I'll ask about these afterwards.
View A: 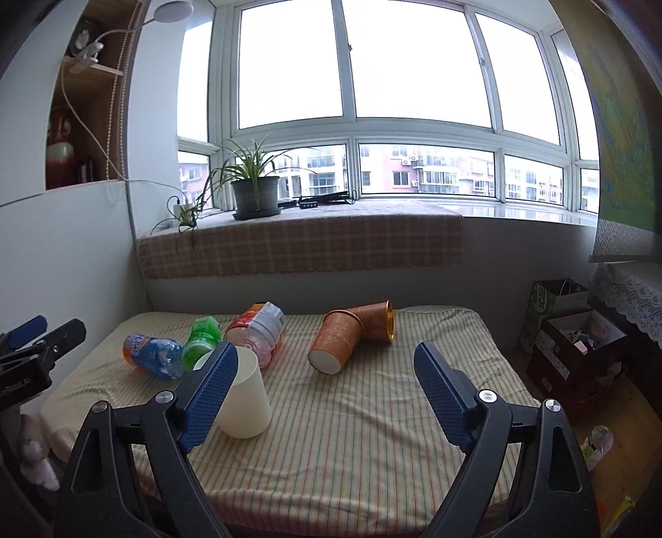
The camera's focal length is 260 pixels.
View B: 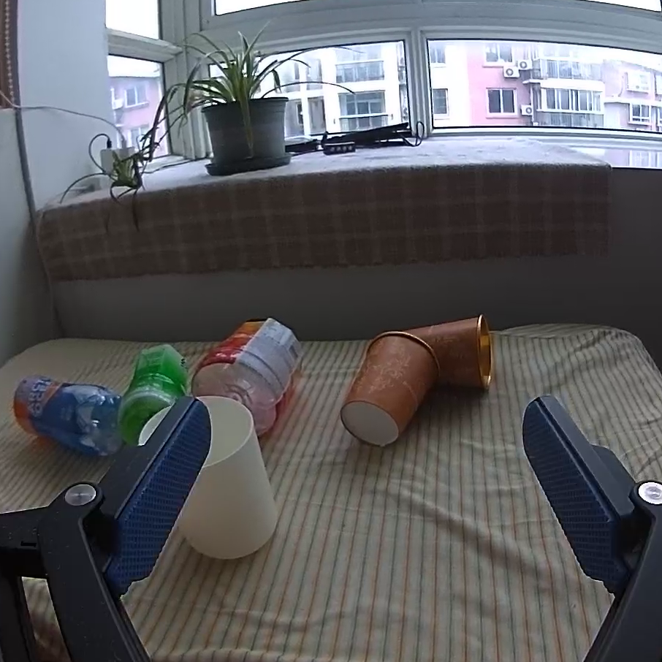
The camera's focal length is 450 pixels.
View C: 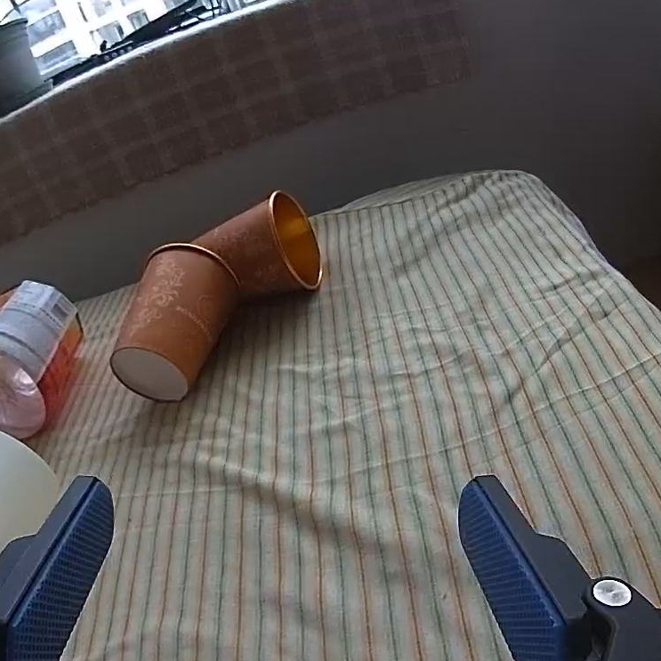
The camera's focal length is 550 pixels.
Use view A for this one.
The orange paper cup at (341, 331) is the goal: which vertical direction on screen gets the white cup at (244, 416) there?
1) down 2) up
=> 2)
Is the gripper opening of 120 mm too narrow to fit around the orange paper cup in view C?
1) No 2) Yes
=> 1)
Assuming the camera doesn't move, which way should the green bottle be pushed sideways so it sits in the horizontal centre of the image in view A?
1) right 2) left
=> 1)
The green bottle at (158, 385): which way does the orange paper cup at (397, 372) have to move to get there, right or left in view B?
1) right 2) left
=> 2)
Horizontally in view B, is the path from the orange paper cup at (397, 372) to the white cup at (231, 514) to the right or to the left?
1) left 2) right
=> 1)
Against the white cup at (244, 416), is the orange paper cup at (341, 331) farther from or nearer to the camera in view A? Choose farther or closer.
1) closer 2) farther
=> 2)
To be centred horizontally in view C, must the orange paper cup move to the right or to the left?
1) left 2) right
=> 2)
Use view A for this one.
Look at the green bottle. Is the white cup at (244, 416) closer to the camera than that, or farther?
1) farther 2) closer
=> 2)
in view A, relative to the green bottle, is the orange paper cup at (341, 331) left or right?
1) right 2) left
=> 1)
